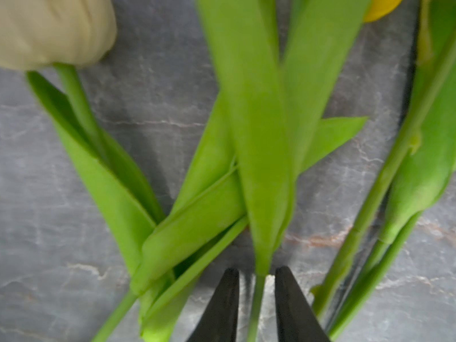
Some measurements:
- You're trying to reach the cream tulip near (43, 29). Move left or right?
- Left.
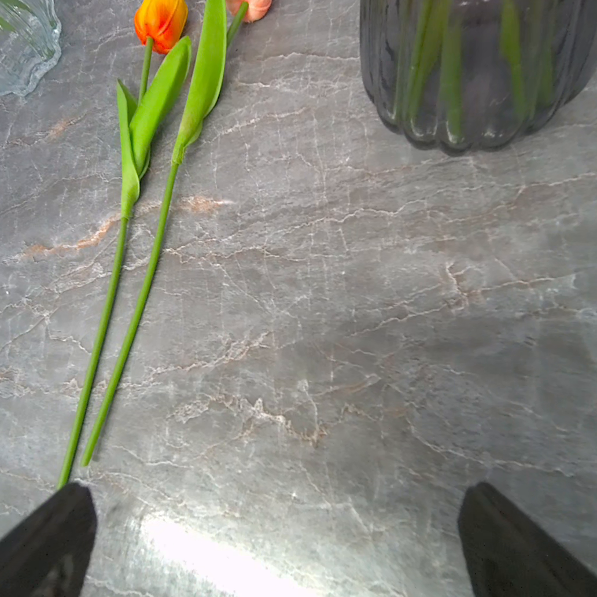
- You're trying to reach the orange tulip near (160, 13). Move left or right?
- Left.
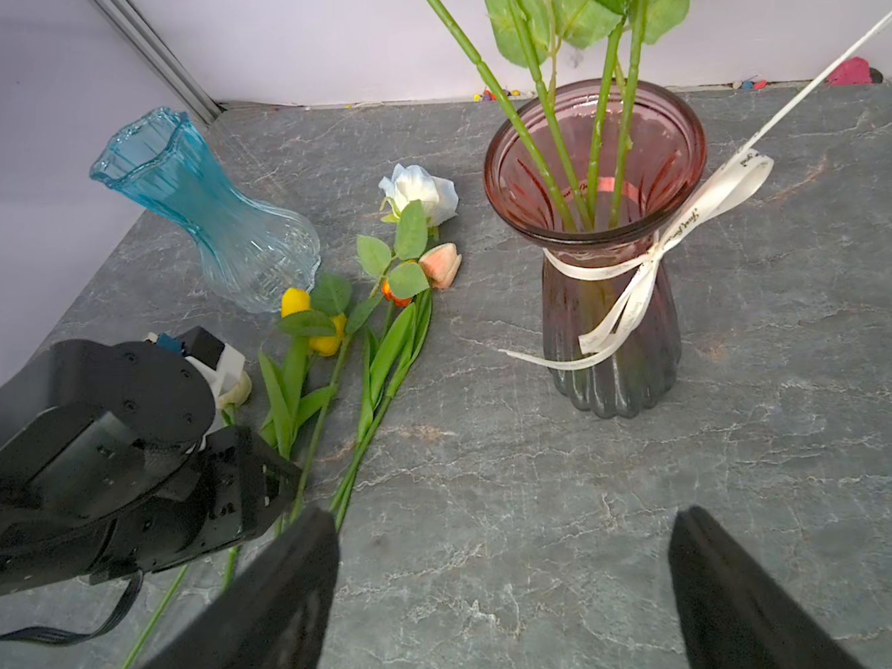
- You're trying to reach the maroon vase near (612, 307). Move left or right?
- Right.
